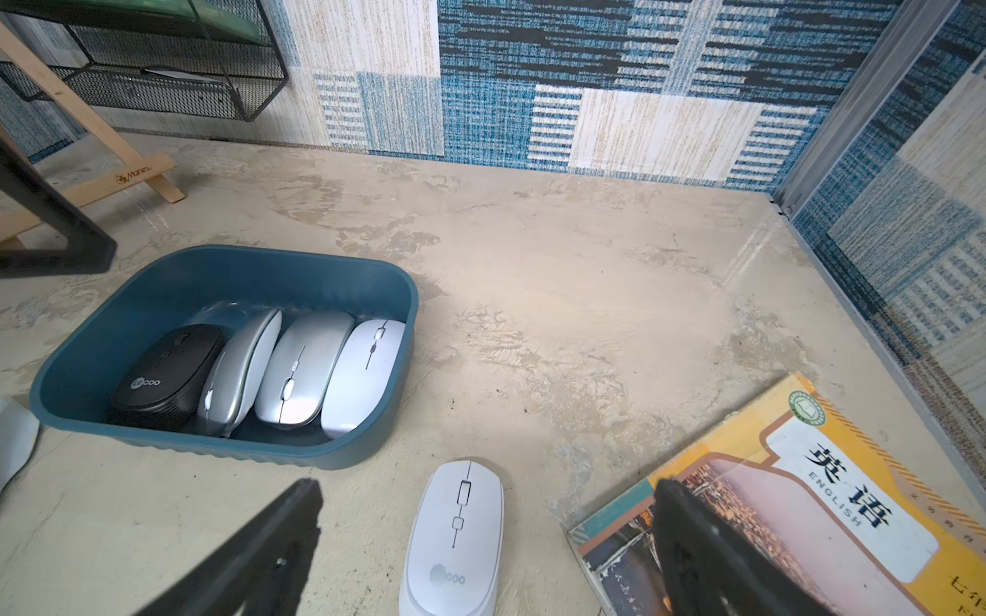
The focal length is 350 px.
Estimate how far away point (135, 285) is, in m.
0.29
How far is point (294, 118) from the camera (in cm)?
58.2
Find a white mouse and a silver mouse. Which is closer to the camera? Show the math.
White mouse: at (457, 535), depth: about 21.7 cm
Silver mouse: at (306, 351), depth: about 29.6 cm
Depths: 21.7 < 29.6
Closer: white mouse
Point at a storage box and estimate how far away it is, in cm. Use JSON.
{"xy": [213, 285], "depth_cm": 34.3}
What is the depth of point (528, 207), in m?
0.49
